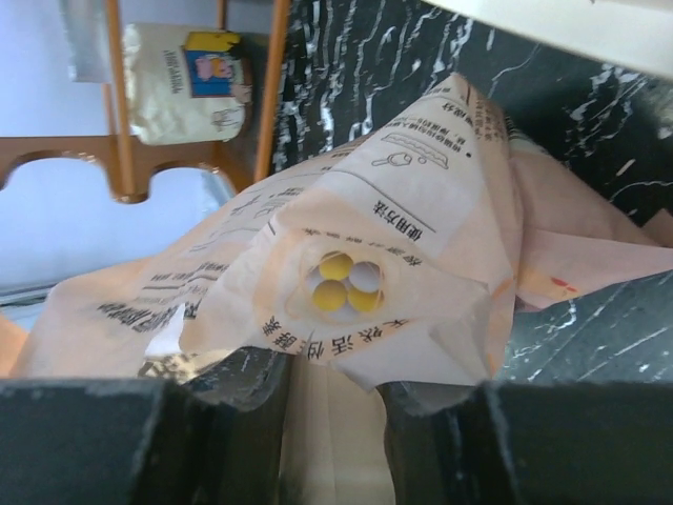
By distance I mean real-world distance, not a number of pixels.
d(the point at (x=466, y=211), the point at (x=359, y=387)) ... 6.5 cm.
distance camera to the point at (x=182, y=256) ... 17.5 cm.
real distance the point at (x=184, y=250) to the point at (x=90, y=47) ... 35.6 cm.
